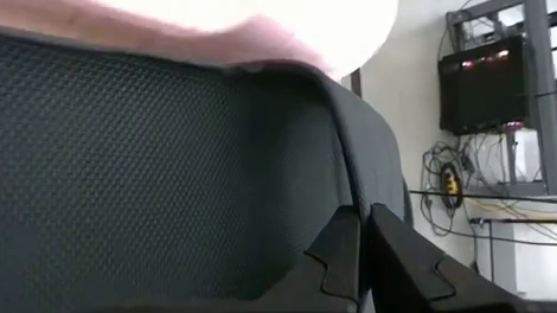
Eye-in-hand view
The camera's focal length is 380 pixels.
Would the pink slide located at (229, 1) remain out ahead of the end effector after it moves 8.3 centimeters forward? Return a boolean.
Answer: False
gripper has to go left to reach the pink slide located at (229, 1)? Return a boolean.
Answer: True
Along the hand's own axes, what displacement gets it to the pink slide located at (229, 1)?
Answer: Left 4.3 centimeters, up 5.9 centimeters and forward 4.6 centimeters
